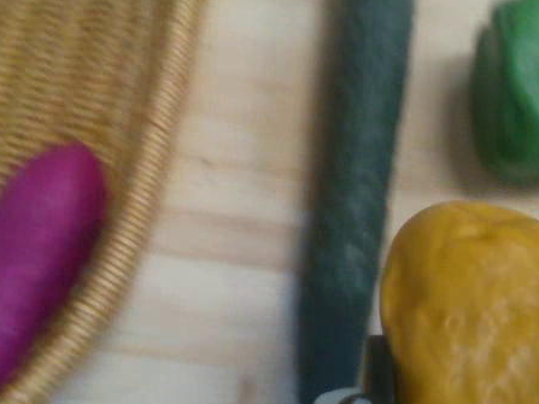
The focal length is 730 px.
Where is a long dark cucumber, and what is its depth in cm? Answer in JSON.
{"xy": [338, 277], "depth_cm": 31.2}
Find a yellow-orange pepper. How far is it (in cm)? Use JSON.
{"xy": [486, 323], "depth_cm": 15.8}
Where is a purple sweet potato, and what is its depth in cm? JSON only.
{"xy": [37, 236], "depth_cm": 29.6}
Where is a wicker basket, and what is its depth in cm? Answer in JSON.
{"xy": [81, 44], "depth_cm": 36.6}
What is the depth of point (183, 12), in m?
0.29
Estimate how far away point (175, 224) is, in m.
0.35
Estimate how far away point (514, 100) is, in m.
0.30
